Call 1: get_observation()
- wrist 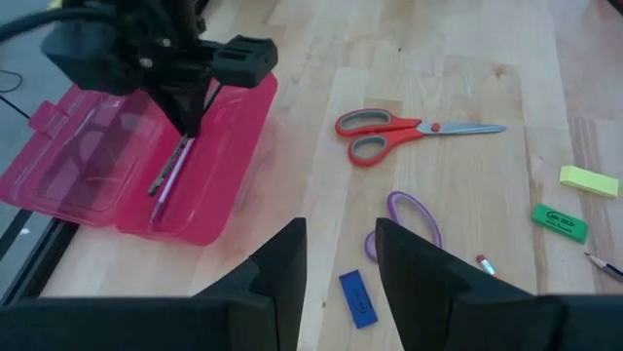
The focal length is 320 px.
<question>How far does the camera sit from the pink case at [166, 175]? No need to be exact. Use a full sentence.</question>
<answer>In camera coordinates, the pink case at [166, 175] has a depth of 0.37 meters.</answer>
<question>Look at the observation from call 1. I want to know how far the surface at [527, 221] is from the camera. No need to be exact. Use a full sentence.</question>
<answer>Relative to the camera, the surface at [527, 221] sits at a depth of 0.31 meters.</answer>
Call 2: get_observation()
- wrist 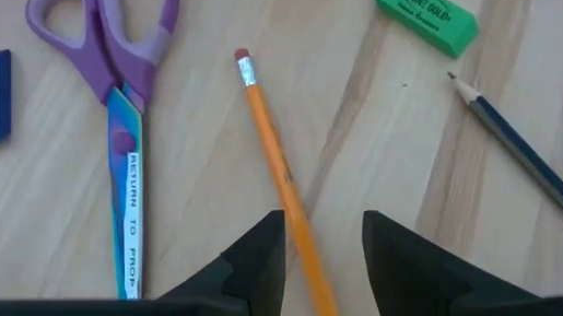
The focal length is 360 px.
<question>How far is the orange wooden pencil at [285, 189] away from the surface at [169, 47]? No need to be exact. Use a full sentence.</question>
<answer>distance from the orange wooden pencil at [285, 189] to the surface at [169, 47] is roughly 0.09 meters</answer>
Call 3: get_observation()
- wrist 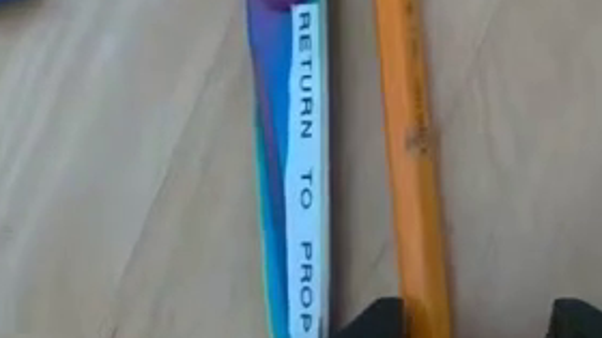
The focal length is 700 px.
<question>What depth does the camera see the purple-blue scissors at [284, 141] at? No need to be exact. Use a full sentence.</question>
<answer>The purple-blue scissors at [284, 141] appear at a camera distance of 0.12 meters.</answer>
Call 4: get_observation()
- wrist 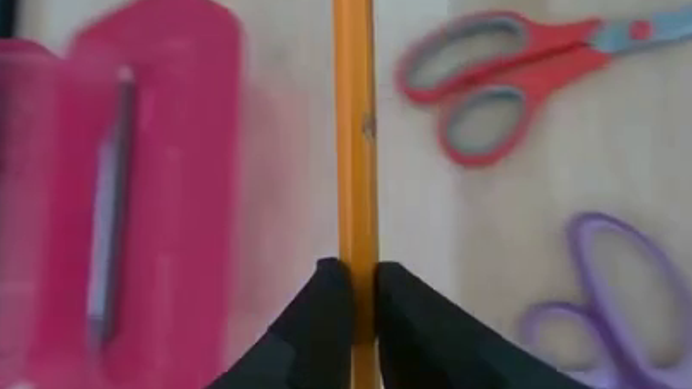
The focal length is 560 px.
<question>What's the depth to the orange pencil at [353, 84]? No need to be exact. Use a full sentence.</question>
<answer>From the lens, the orange pencil at [353, 84] is about 0.10 meters away.</answer>
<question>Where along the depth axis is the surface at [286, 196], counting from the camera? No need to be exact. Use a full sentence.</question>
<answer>In camera coordinates, the surface at [286, 196] has a depth of 0.31 meters.</answer>
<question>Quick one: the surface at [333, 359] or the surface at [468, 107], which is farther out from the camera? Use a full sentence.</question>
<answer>Of the surface at [468, 107] and the surface at [333, 359], the camera is farther from the surface at [468, 107].</answer>
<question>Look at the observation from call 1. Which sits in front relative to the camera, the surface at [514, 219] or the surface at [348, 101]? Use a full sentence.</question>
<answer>In the comparison between the surface at [514, 219] and the surface at [348, 101], the closer to the camera is the surface at [514, 219].</answer>
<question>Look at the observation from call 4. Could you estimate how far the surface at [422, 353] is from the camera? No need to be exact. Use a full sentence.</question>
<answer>Along the camera's viewing axis, the surface at [422, 353] is 0.07 meters out.</answer>
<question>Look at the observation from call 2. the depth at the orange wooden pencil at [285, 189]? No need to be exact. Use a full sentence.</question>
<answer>From the look of it, the orange wooden pencil at [285, 189] is 0.15 meters from the camera.</answer>
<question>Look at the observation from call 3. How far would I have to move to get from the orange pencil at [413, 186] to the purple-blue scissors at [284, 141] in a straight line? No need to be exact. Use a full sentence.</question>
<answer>The direct distance between the orange pencil at [413, 186] and the purple-blue scissors at [284, 141] works out to 0.02 meters.</answer>
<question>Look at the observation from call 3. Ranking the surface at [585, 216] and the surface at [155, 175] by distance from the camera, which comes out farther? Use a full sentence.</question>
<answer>Of the two, the surface at [585, 216] and the surface at [155, 175], the farther is the surface at [155, 175].</answer>
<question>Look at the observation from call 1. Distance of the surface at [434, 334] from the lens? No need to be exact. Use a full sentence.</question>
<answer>The surface at [434, 334] sits 0.07 meters from the camera.</answer>
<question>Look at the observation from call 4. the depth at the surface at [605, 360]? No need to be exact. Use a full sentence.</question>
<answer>The camera sees the surface at [605, 360] at a depth of 0.25 meters.</answer>
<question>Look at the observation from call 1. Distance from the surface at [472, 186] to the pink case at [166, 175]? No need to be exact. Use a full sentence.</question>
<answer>The Euclidean distance from the pink case at [166, 175] to the surface at [472, 186] measures 0.35 meters.</answer>
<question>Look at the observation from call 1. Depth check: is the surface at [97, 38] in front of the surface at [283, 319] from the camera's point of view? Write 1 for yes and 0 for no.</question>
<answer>0</answer>
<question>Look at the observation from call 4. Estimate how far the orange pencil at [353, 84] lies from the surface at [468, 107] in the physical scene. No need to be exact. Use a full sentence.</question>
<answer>A string stretched from the surface at [468, 107] to the orange pencil at [353, 84] would measure 0.20 meters.</answer>
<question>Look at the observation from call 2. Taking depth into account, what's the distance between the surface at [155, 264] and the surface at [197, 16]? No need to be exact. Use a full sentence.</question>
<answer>The estimated distance from the surface at [197, 16] to the surface at [155, 264] is 0.12 meters.</answer>
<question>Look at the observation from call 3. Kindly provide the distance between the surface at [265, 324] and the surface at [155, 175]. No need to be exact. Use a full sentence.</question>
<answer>The distance from the surface at [265, 324] to the surface at [155, 175] is 0.04 meters.</answer>
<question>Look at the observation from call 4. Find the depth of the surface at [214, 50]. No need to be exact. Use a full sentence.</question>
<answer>Relative to the camera, the surface at [214, 50] sits at a depth of 0.25 meters.</answer>
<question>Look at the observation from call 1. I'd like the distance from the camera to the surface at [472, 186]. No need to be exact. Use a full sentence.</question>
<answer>From the look of it, the surface at [472, 186] is 0.33 meters from the camera.</answer>
